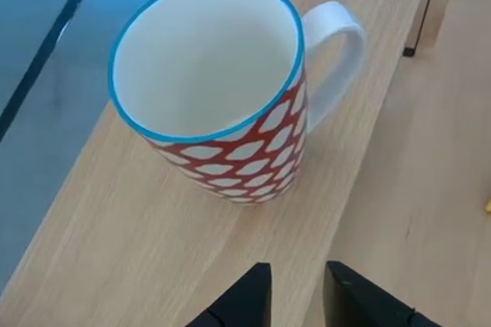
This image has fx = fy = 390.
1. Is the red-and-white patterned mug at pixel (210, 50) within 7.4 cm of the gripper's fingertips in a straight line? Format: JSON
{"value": false}
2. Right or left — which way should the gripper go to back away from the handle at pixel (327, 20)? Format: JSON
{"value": "left"}
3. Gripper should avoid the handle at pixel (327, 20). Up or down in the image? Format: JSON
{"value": "down"}
